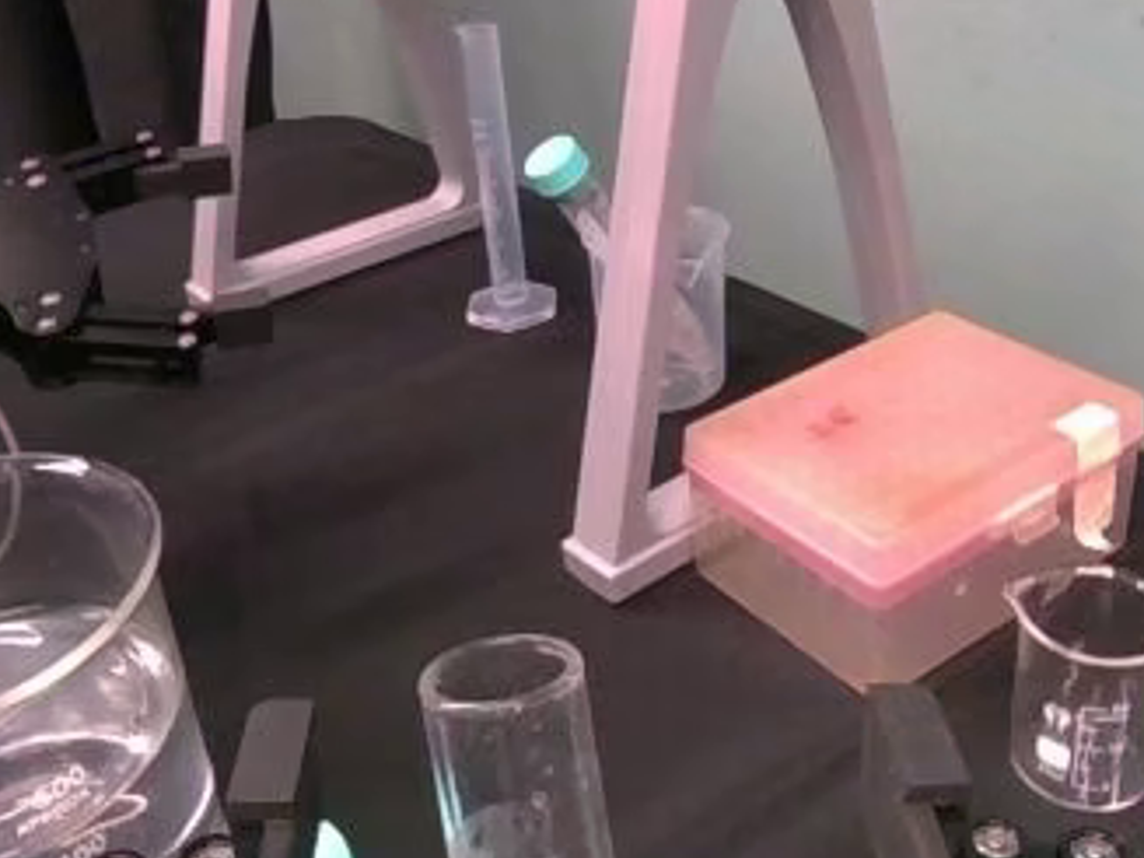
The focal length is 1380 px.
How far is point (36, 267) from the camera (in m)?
0.429
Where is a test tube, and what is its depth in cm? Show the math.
Pixel: (516, 302)
Opposite edges: (501, 63), (511, 329)
Size in pixels = √((511 - 501)² + (329 - 63)²) = 266 px
Real size ≈ 11.8 cm
Distance = focal length · real size / size in pixels = 1380 · 11.8 / 266 = 61.2 cm
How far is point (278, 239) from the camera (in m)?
0.729
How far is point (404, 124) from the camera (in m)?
1.466
